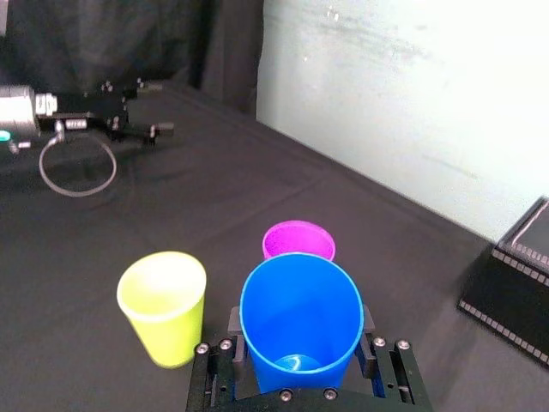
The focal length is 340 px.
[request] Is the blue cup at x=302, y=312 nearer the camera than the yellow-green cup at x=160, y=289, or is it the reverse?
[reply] blue cup
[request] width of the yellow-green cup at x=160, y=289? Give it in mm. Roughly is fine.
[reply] 59
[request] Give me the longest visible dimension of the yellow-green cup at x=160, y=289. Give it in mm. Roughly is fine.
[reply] 92
